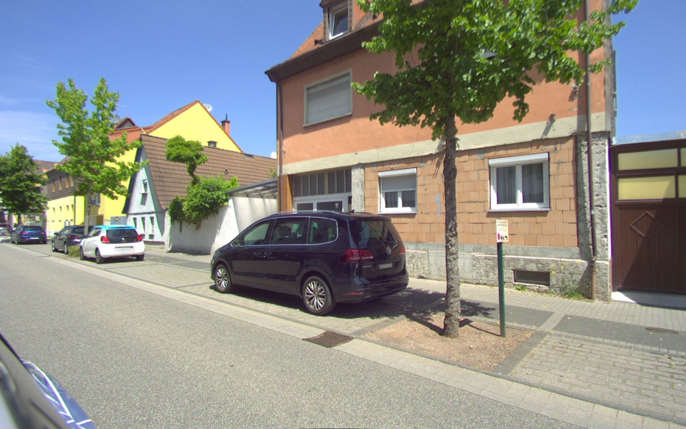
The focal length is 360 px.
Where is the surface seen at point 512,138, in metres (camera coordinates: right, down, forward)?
(3.98, -1.67, 8.13)

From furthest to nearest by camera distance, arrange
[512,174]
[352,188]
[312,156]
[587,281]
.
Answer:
[312,156], [352,188], [512,174], [587,281]

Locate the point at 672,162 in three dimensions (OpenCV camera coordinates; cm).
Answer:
(669, -98, 712)

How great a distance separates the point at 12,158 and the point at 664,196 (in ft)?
130

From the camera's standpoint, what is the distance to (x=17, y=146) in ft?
96.0

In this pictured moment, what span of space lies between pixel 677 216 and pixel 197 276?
1161 centimetres

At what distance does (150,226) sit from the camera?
2171 centimetres

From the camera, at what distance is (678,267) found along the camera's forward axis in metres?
7.03

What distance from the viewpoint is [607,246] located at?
6.95 m

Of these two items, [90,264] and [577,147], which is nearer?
[577,147]

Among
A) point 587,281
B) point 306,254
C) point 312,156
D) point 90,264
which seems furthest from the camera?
point 90,264

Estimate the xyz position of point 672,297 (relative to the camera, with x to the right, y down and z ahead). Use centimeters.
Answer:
(651, 160, 692)

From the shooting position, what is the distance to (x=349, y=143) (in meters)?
11.1

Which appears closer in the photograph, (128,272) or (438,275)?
(438,275)

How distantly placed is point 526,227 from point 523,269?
90cm

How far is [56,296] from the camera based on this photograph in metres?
7.49

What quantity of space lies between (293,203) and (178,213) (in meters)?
7.85

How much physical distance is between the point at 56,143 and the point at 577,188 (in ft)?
72.3

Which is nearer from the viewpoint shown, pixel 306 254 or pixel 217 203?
pixel 306 254

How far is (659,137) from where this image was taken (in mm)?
7101

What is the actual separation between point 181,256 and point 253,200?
4747mm

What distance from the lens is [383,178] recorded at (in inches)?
412

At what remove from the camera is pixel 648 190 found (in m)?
7.34
